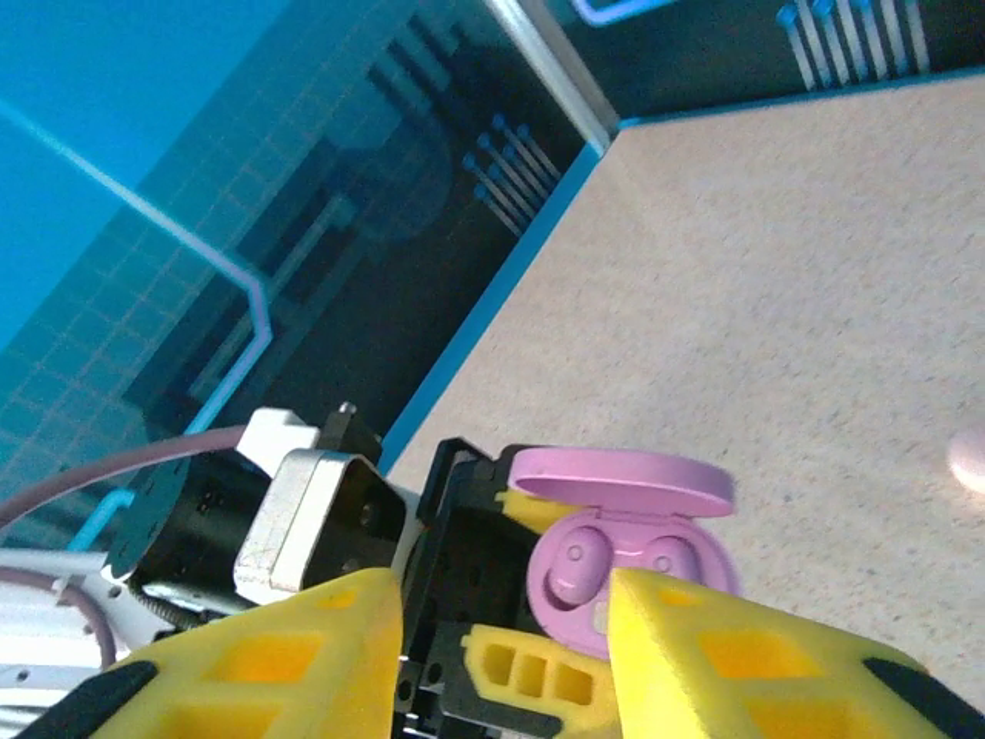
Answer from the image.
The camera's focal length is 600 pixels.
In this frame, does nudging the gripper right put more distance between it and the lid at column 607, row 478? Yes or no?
no
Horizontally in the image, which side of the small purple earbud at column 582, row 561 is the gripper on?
left
